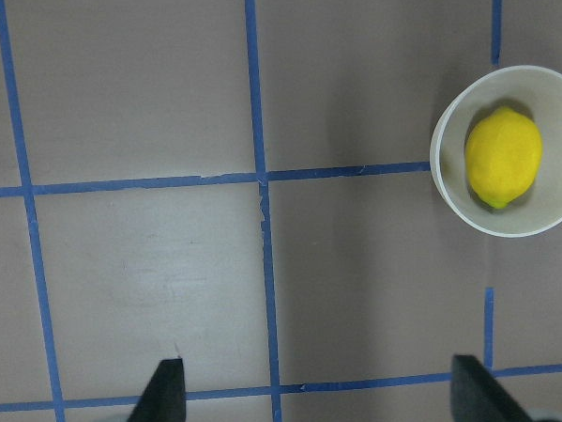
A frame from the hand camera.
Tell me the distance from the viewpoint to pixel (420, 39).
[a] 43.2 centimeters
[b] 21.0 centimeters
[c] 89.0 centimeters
[a] 43.2 centimeters
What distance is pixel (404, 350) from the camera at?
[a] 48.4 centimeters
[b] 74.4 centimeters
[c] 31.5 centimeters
[a] 48.4 centimeters
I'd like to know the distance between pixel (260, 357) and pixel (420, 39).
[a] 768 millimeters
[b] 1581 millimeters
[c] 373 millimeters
[c] 373 millimeters
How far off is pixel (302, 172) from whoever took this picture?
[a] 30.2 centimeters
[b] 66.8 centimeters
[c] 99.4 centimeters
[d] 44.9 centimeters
[d] 44.9 centimeters
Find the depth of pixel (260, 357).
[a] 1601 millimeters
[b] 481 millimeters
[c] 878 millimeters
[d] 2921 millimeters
[b] 481 millimeters
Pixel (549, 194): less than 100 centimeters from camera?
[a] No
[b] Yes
[b] Yes
